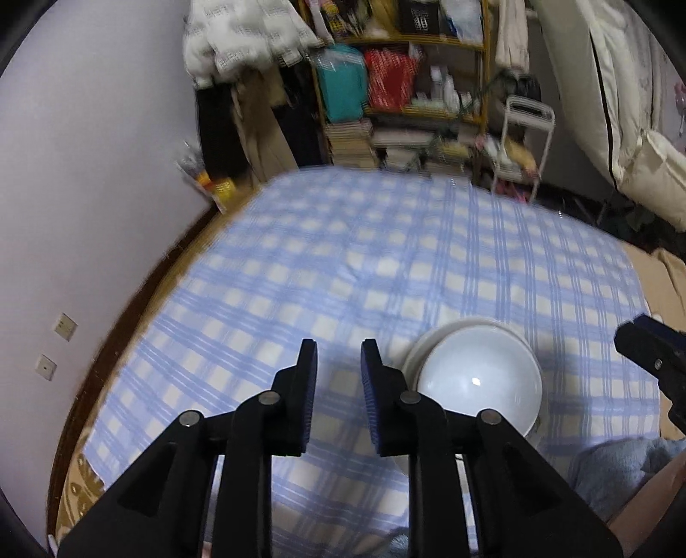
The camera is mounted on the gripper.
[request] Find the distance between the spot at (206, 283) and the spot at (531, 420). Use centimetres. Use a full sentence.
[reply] The distance of the spot at (206, 283) from the spot at (531, 420) is about 45.7 centimetres.
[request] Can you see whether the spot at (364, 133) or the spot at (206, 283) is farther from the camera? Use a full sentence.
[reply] Given the spot at (364, 133) and the spot at (206, 283), the farther one from the lens is the spot at (364, 133).
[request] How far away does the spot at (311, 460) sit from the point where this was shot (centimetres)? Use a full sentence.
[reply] The distance between the lens and the spot at (311, 460) is 21.5 centimetres.
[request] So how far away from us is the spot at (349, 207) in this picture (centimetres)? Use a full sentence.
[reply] From where the picture was taken, the spot at (349, 207) is about 46.7 centimetres away.
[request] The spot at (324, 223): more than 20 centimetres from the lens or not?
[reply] yes
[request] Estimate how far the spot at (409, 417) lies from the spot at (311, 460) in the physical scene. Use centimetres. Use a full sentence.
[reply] The estimated distance from the spot at (409, 417) to the spot at (311, 460) is 20.5 centimetres.
